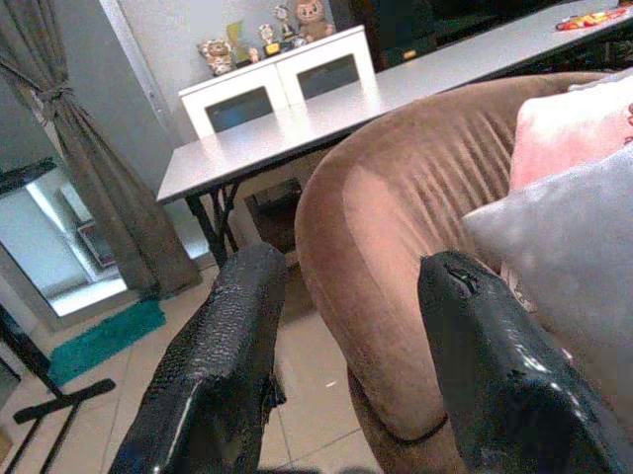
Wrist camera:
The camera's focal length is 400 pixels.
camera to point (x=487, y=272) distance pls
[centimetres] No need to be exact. approx. 8 cm
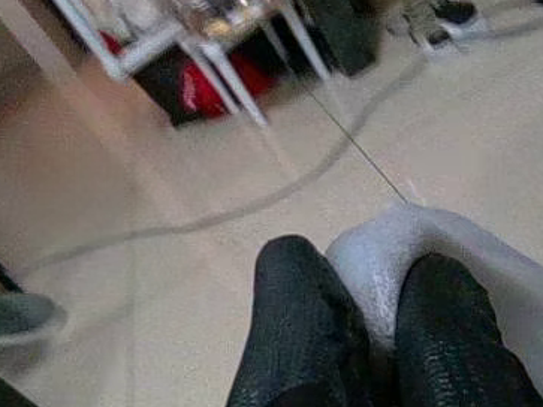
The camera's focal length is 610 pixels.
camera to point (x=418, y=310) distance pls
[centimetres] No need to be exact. approx. 7 cm
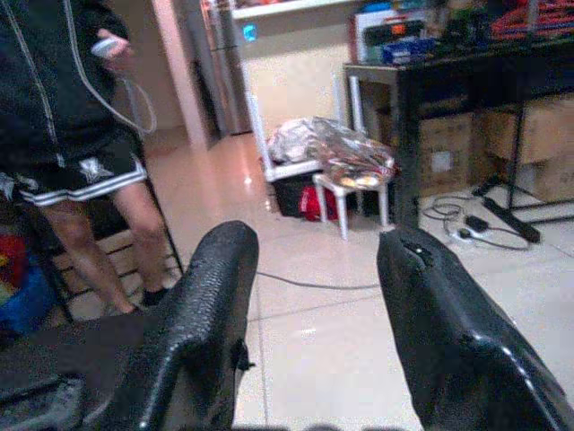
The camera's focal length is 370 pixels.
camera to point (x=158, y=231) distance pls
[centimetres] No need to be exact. approx. 116 cm
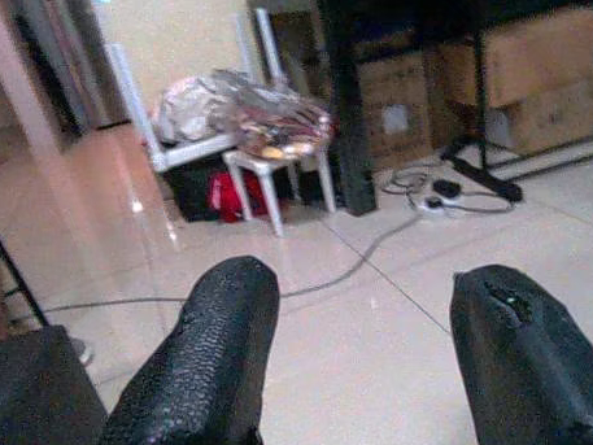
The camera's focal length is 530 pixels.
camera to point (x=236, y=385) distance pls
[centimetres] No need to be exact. approx. 7 cm
